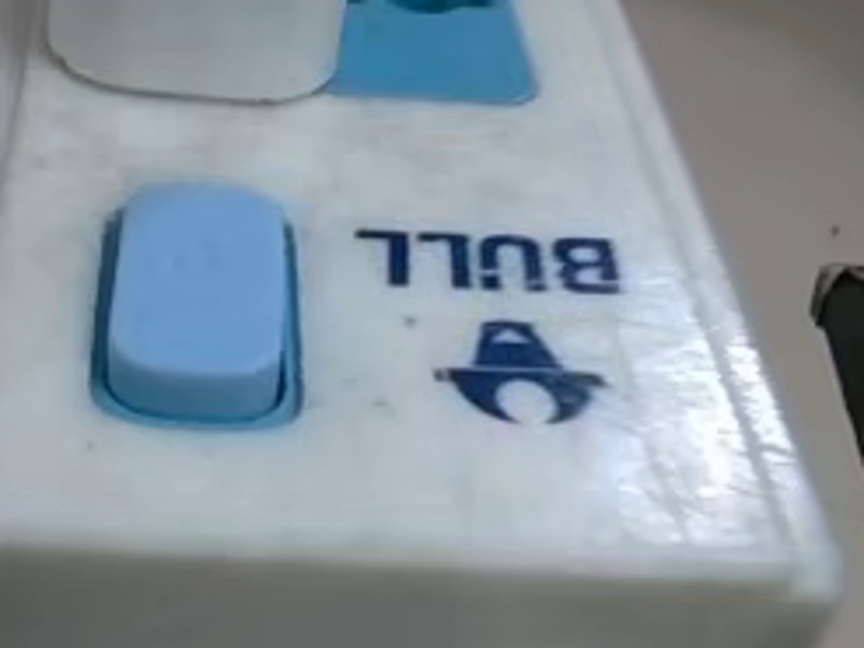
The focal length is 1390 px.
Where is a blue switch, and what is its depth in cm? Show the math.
Position in the image: (201, 260)
Endpoints: (99, 304), (292, 304)
Span in the image = 292 - 99 = 193 px
True span ≈ 1.2 cm
Depth = focal length × true span / span in the image = 1390 × 1.2 / 193 = 8.6 cm
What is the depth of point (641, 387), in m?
0.091
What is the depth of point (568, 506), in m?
0.083
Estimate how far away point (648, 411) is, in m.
0.089
